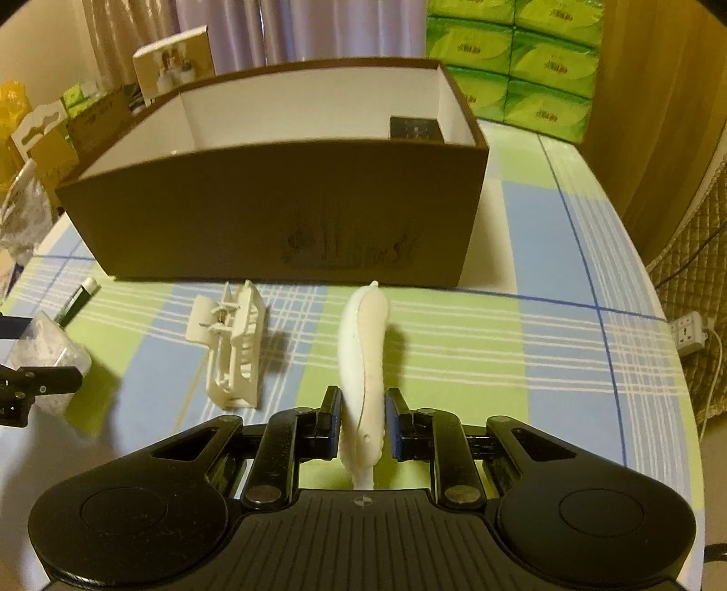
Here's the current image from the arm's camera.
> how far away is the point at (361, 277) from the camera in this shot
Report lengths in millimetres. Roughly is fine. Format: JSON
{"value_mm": 252}
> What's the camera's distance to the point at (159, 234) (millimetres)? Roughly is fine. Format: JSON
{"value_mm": 229}
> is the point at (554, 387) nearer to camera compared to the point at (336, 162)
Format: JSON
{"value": false}
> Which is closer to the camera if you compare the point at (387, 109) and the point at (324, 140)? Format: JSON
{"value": "point at (324, 140)"}
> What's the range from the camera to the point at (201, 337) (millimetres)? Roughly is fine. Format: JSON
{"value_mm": 187}
